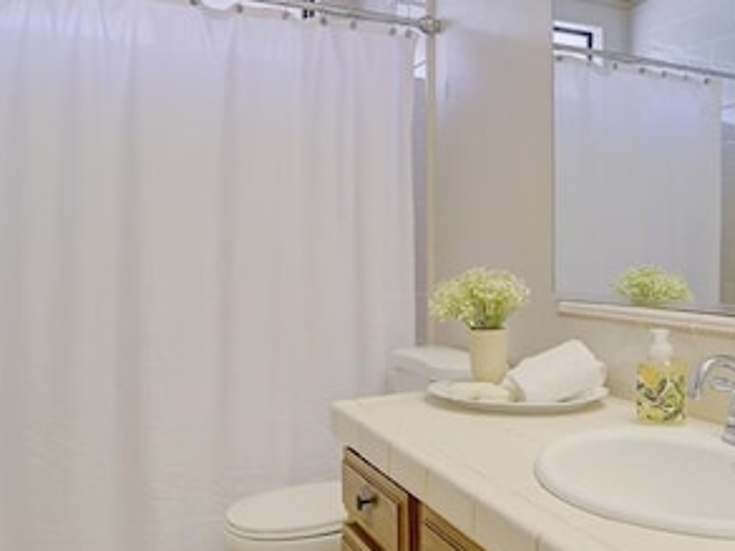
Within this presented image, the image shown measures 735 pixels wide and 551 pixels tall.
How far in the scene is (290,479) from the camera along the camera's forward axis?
2.27 meters

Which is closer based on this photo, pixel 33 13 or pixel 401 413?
pixel 401 413

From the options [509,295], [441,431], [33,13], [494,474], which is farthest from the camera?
[33,13]

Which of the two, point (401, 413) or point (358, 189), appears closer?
point (401, 413)

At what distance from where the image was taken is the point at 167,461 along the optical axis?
2.18 meters

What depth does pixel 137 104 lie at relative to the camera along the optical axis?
216 cm

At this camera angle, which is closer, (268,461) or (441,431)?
(441,431)

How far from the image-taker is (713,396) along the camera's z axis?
1208 mm

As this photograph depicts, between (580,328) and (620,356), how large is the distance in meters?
0.16

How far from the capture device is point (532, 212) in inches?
72.8

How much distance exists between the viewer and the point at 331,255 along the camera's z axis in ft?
7.48

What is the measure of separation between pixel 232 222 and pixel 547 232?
973 mm

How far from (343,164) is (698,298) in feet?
4.23

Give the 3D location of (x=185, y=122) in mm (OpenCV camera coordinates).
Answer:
(-514, -459, 2188)

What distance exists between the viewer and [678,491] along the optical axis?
1087mm

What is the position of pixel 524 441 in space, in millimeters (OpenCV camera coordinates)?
(280, 289, 1191)

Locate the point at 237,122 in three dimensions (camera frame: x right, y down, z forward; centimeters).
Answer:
(-37, -47, 222)

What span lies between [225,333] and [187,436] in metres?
0.31

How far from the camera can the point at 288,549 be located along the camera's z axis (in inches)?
70.2

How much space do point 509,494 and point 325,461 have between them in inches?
56.8

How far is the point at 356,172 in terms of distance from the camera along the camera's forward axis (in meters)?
2.31

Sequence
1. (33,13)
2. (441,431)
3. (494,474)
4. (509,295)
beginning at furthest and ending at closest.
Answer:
(33,13)
(509,295)
(441,431)
(494,474)

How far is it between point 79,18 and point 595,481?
1.87 meters
